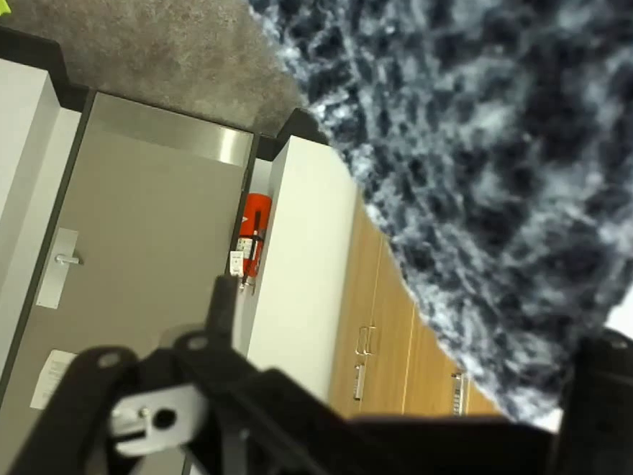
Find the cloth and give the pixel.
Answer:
(506, 171)

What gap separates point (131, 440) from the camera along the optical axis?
10.7 centimetres

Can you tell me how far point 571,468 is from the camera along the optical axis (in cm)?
7.8

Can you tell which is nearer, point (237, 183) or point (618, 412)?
point (618, 412)

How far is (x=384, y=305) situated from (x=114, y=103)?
1.705m

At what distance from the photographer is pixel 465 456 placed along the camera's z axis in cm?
9.0

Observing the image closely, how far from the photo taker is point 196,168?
2605 millimetres

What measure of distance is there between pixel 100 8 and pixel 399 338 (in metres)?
1.704

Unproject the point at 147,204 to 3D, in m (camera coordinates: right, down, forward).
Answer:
(-0.814, -0.161, 2.467)

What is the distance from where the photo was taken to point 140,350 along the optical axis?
229.7 cm

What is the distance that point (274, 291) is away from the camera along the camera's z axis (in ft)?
7.452

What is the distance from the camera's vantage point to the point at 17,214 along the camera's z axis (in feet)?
7.199

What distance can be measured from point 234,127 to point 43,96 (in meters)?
0.941

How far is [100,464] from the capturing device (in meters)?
0.083

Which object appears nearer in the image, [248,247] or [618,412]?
[618,412]

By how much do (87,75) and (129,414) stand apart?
9.052 ft

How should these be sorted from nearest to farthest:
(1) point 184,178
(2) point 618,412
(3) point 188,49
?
(2) point 618,412 → (3) point 188,49 → (1) point 184,178

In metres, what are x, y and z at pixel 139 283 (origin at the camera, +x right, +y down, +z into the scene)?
(-0.815, 0.210, 2.360)
